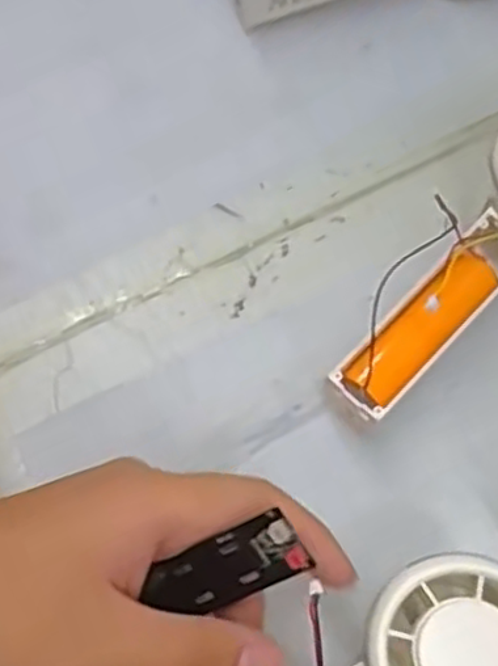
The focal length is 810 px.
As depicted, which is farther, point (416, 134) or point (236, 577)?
point (416, 134)

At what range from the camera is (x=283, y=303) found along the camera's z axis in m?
0.353

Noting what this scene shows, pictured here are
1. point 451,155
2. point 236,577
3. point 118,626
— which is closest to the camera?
point 118,626

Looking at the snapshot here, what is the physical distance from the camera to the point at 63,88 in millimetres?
398

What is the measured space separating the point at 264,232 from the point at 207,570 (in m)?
0.163

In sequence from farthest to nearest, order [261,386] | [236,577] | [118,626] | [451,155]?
[451,155] → [261,386] → [236,577] → [118,626]

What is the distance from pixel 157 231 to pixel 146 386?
7.6cm

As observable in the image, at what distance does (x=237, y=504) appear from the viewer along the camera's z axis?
256 millimetres

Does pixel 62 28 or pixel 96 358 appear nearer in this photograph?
pixel 96 358

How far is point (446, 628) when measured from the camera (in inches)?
9.68

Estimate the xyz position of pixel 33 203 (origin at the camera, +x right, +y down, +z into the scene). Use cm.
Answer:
(-9.9, -5.9, 37.0)

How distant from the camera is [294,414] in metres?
0.335

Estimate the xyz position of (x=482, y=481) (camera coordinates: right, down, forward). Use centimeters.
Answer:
(9.2, 5.9, 32.7)

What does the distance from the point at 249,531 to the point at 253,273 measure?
0.447 feet

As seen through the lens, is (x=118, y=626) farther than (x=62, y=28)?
No

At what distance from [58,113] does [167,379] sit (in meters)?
0.150

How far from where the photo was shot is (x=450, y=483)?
327mm

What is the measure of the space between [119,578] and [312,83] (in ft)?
0.878

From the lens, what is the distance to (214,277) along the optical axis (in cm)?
35.7

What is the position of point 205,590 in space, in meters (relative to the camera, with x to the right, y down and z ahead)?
(-0.014, 0.083, 0.261)

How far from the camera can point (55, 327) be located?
1.129 feet

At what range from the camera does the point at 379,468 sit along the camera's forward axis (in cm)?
33.0

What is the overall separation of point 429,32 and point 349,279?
0.152 metres
